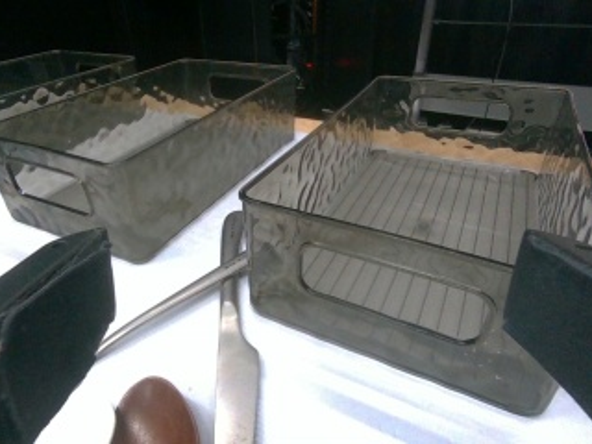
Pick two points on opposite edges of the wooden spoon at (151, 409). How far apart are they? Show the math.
Real size ≈ 3.0 cm
Endpoints: (117, 409), (189, 409)
Size in the image = 189 - 117 = 72 px
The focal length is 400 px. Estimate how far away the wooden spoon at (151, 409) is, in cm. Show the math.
Distance = focal length · real size / size in the image = 400 · 3.0 / 72 = 16.7 cm
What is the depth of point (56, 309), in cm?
6.7
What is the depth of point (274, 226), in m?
0.190
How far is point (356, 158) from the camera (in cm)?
36.6
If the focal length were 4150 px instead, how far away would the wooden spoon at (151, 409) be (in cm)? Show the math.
Distance = focal length · real size / size in the image = 4150 · 3.0 / 72 = 172.9 cm
